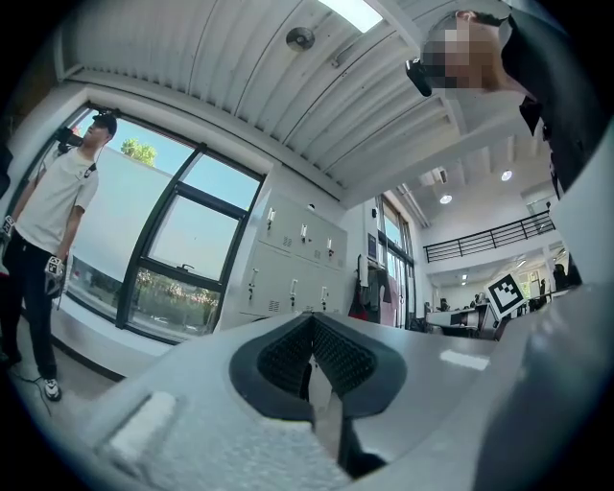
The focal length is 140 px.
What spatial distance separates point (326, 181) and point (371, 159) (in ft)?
2.401

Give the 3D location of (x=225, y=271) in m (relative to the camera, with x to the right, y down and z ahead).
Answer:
(-0.849, 0.316, 1.340)

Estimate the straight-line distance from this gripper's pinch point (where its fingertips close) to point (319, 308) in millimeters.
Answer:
1060

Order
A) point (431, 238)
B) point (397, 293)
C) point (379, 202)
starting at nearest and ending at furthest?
point (397, 293) < point (379, 202) < point (431, 238)

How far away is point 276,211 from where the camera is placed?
102.8cm

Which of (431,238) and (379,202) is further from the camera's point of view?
(431,238)

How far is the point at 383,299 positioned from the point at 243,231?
6.585 feet

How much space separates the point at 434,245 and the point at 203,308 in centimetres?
765.9

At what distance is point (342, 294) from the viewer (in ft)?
4.094

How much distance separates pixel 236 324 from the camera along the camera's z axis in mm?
685

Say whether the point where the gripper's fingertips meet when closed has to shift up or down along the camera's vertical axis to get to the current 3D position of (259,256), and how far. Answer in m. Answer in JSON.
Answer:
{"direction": "down", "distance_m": 0.045}

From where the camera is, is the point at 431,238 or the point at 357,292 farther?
the point at 431,238

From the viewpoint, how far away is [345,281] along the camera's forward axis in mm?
1959

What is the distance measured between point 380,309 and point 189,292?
87.95 inches

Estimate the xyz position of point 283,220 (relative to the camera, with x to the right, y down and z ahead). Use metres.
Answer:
(-0.191, -0.153, 1.050)

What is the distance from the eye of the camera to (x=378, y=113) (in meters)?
1.169

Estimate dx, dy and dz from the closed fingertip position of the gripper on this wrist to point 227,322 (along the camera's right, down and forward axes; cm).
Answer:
(-50.3, 44.4, 63.3)

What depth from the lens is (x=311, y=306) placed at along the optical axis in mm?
1017

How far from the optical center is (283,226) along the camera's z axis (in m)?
1.037

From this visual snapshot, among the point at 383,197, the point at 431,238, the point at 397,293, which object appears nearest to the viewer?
the point at 397,293

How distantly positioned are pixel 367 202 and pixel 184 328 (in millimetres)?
3627

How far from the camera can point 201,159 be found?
4.712ft

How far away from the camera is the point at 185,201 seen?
4.045 ft

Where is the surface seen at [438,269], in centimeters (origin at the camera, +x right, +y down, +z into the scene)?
(539.4, 122.0, 481.4)

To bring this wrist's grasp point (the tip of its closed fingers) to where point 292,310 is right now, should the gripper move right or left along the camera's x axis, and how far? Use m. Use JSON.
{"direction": "left", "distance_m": 0.125}

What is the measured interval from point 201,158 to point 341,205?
84.45 inches

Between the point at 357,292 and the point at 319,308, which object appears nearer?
the point at 319,308
